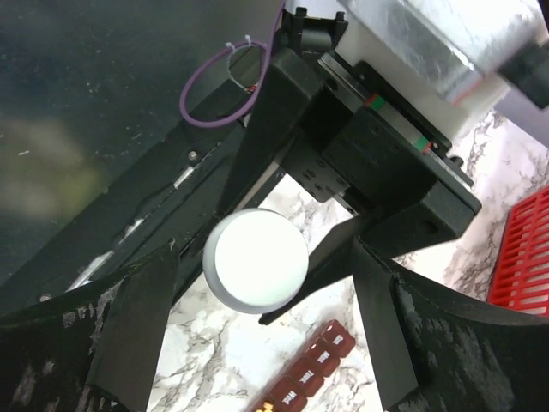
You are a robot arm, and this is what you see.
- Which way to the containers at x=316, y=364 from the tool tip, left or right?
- Right
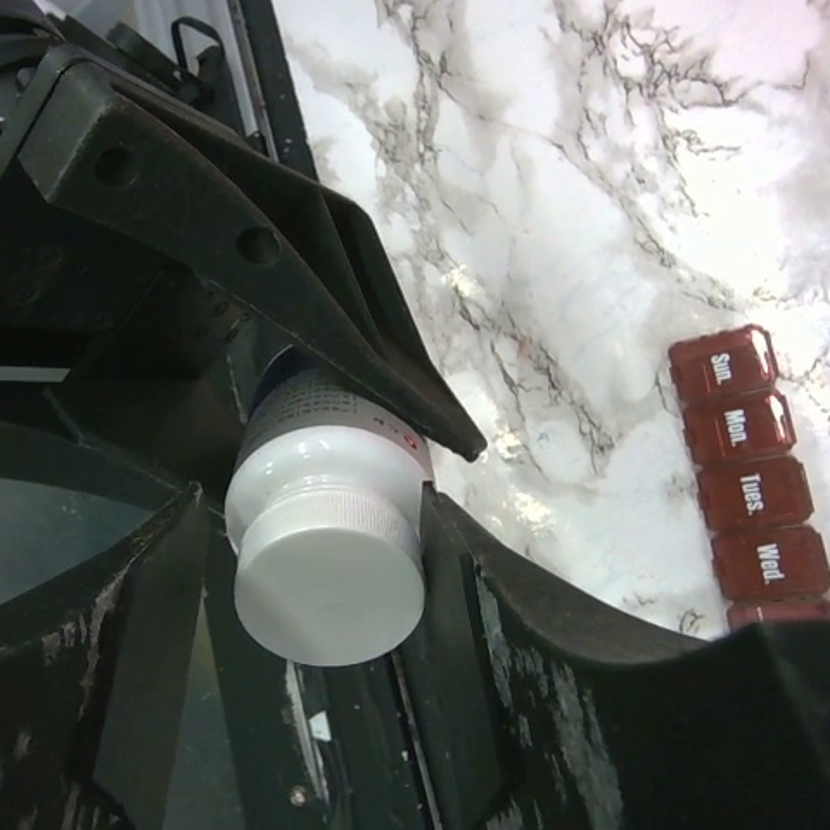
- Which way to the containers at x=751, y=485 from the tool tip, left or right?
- Right
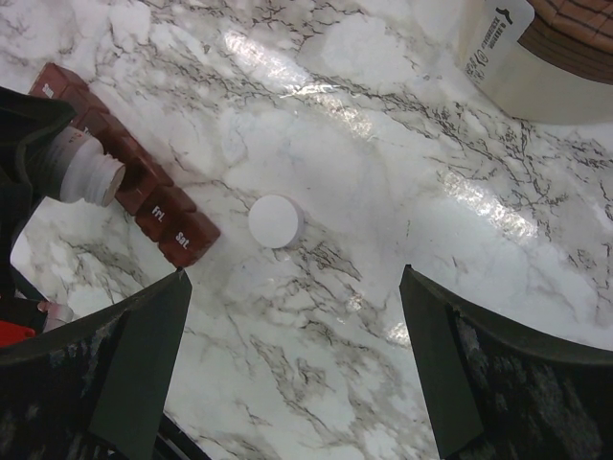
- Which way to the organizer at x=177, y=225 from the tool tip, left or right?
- Left
